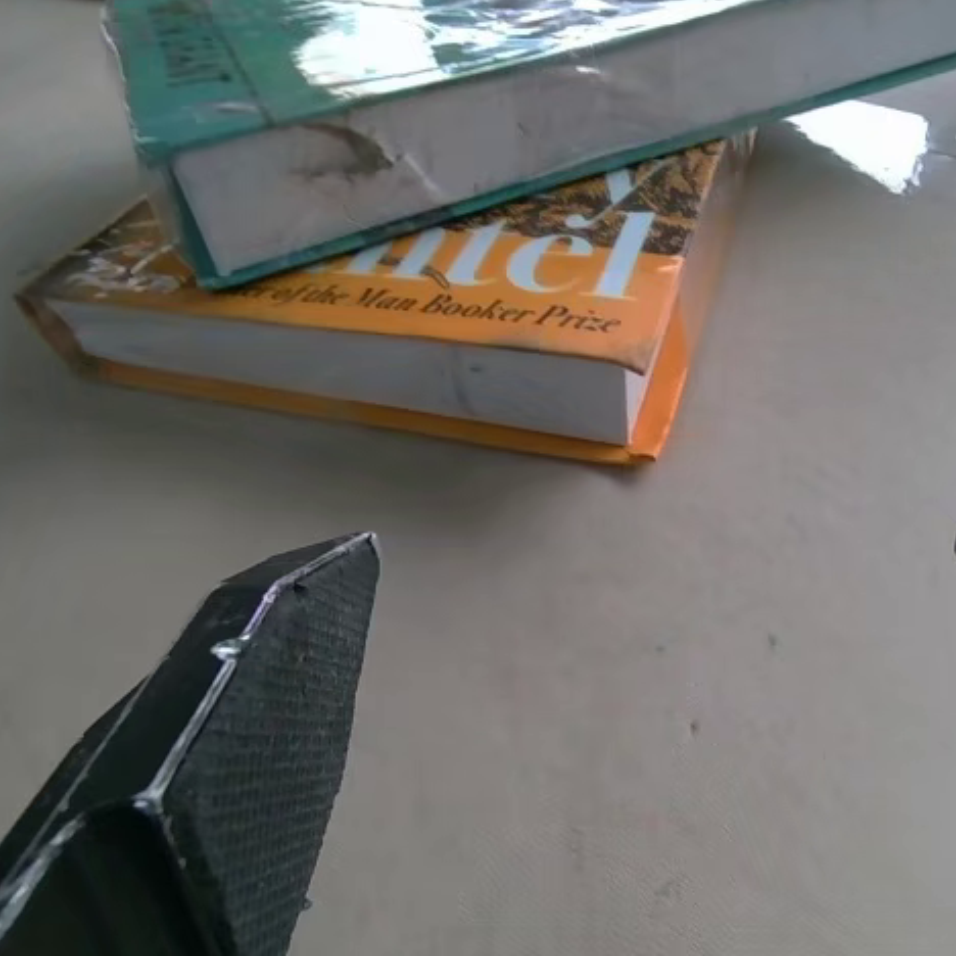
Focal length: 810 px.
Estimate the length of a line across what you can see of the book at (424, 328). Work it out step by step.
True size ≈ 16.6 cm
Endpoints: (78, 367), (707, 297)
Apparent size = √((707 - 78)² + (367 - 297)²) = 633 px
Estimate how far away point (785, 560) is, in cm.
17.1
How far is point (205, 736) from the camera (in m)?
0.062
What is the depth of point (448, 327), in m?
0.169
